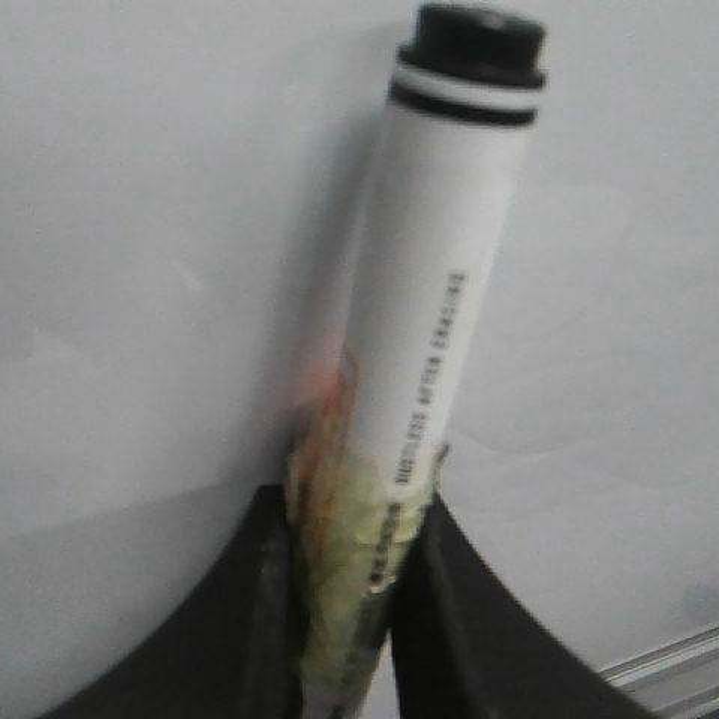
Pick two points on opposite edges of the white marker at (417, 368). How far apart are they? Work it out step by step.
True size ≈ 1.4 cm
Opposite edges: (345, 349), (458, 379)
Size in pixels = √((458 − 345)² + (379 − 349)²) = 117 px
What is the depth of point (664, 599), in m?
0.21
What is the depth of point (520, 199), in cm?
10.4
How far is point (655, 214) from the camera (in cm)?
11.6
